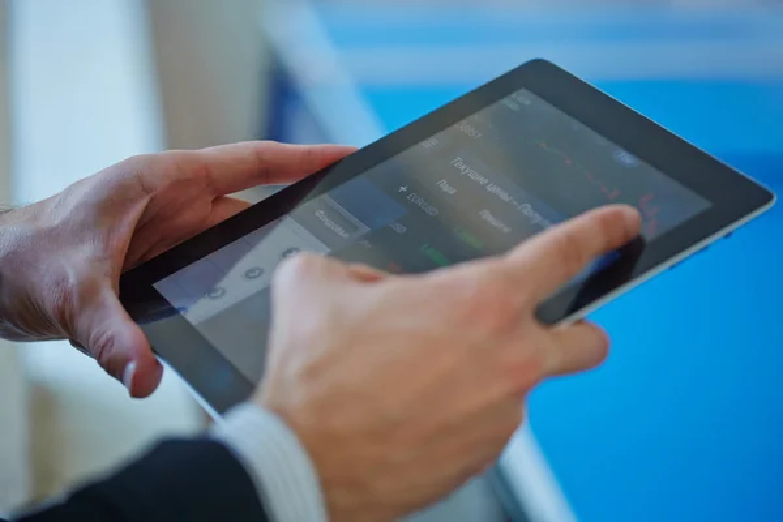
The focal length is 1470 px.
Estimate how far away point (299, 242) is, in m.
0.590
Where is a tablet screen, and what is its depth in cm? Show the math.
Position in the image: (432, 215)
Endpoints: (166, 298), (628, 153)
Apparent span = √((628 - 166)² + (298 - 153)²) = 484 px
Physical span ≈ 19.3 cm
Distance = focal length × physical span / apparent span = 1470 × 19.3 / 484 = 58.6 cm
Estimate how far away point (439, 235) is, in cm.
57.7
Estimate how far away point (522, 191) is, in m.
0.583
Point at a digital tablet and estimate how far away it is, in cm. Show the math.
Position in the image: (444, 217)
Endpoints: (125, 306), (715, 159)
Apparent span = √((715 - 125)² + (306 - 159)²) = 608 px
Physical span ≈ 24.2 cm
Distance = focal length × physical span / apparent span = 1470 × 24.2 / 608 = 58.5 cm
